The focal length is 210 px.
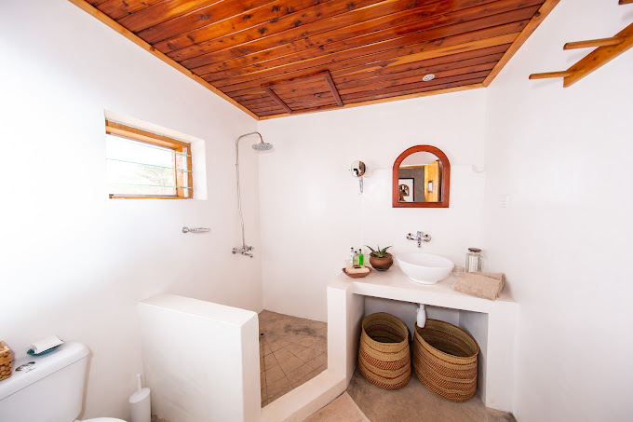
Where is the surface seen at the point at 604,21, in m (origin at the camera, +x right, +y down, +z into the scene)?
(1.08, -0.71, 0.77)

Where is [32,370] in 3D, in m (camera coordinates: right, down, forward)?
(-1.11, 0.62, 0.81)

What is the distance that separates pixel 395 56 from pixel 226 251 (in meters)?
2.11

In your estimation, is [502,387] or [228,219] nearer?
[502,387]

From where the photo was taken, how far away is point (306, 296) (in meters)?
2.37

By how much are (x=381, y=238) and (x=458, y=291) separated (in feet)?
2.56

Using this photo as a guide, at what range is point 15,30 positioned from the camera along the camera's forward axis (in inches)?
34.1

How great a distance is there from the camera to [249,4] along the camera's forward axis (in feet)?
3.49

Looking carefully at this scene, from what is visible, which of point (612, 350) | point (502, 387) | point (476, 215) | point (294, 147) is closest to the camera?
point (612, 350)

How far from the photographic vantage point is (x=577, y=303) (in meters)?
0.86

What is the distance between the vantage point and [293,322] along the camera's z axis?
2.31 m

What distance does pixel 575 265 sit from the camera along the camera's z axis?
0.88 m

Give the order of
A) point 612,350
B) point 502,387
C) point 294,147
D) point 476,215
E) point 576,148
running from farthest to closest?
point 294,147
point 476,215
point 502,387
point 576,148
point 612,350

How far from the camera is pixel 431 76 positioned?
5.37 feet

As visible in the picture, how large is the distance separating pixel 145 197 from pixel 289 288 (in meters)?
1.68

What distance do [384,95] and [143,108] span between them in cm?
192

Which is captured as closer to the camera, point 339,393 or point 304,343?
point 339,393

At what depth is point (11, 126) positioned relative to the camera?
2.81ft

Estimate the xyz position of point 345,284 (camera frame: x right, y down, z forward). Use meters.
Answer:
(0.23, 0.57, 1.59)

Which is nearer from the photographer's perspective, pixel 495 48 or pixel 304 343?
pixel 495 48

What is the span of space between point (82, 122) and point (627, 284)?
7.83ft

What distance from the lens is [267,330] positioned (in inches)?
85.6

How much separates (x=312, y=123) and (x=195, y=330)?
206cm
